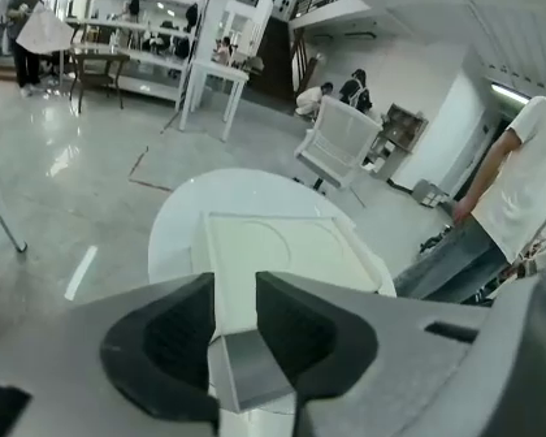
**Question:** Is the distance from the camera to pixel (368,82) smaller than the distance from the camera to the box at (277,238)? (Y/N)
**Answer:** N.

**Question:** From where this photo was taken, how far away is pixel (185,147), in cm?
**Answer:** 167.6 centimetres.

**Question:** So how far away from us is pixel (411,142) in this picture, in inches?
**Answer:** 128.1 inches.

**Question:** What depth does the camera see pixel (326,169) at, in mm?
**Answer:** 1463 millimetres.

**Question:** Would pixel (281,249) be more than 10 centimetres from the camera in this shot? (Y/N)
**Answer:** Y.

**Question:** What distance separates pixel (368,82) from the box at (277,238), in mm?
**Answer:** 5250 millimetres.

